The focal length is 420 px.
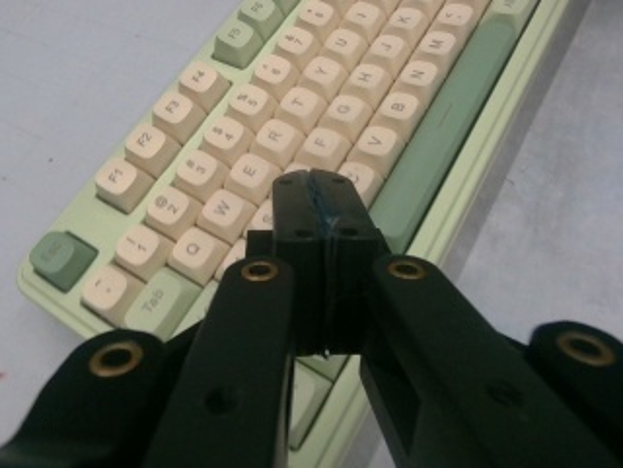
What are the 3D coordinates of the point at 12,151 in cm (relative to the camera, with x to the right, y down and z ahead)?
(-17.4, -4.8, 23.3)

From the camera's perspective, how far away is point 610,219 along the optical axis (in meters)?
0.170

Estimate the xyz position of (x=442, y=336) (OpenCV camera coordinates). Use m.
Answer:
(0.019, 0.015, 0.063)

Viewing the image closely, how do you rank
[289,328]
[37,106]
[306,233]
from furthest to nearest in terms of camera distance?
[37,106] → [306,233] → [289,328]

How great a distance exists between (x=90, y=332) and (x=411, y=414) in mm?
122

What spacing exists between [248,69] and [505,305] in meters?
0.147

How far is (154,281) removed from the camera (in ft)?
0.480

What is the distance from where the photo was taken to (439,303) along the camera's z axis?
71 mm

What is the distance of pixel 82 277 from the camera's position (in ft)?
0.510

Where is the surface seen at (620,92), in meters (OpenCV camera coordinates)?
(0.137, -0.063, 0.195)

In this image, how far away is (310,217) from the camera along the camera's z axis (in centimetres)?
9.3

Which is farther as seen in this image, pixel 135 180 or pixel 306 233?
pixel 135 180

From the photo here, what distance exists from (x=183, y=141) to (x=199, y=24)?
124 mm

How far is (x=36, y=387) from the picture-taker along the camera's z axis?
168 mm

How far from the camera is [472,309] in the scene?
0.070m

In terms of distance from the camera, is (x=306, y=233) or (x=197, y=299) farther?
(x=197, y=299)

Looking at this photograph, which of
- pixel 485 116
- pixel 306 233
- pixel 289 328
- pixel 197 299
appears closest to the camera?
pixel 289 328

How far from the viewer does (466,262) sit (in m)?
0.169

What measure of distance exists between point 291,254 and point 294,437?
0.070 meters

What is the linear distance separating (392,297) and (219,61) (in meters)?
0.166

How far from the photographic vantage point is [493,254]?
0.169m

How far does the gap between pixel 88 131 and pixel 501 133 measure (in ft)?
0.693

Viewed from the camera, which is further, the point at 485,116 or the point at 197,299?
the point at 485,116
